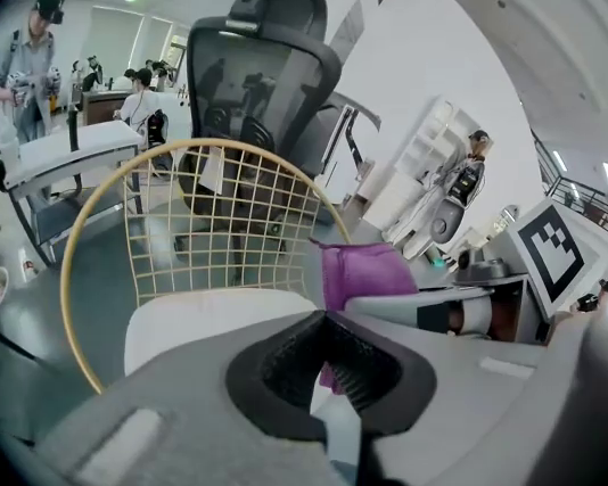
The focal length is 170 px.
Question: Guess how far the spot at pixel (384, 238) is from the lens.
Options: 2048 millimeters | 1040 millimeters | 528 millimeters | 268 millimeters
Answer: 2048 millimeters

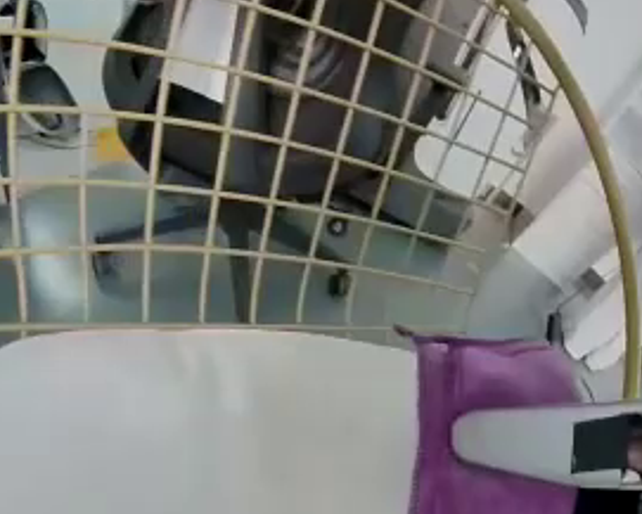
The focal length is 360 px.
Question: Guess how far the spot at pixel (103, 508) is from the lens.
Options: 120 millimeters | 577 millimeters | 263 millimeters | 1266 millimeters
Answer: 120 millimeters

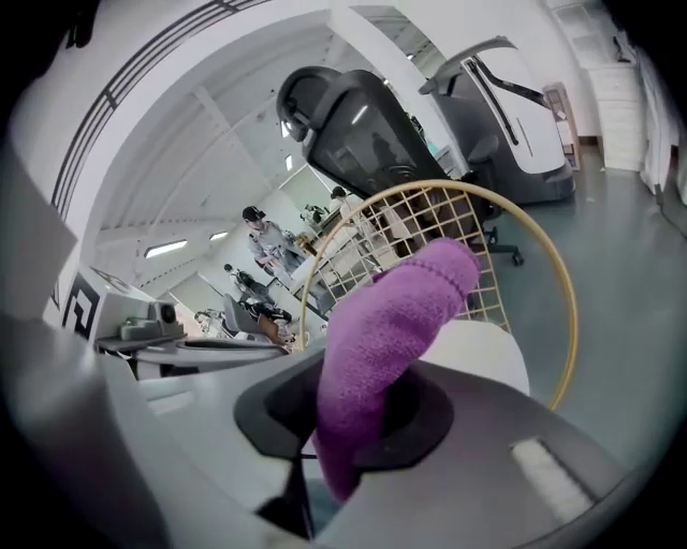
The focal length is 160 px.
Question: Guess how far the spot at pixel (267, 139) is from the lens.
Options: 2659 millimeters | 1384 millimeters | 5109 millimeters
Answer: 2659 millimeters

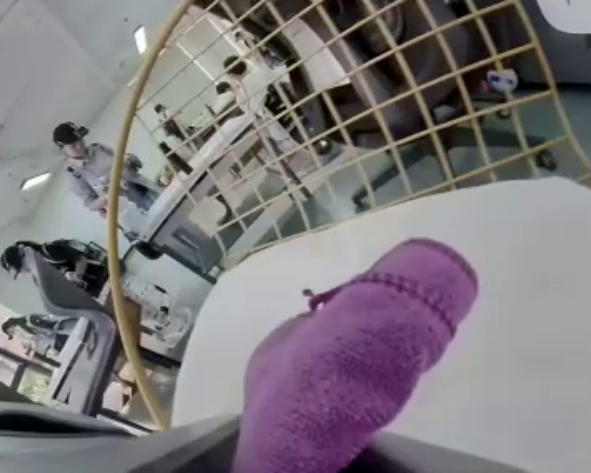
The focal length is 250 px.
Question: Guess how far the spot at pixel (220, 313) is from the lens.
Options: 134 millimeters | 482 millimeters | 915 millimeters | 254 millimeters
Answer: 254 millimeters

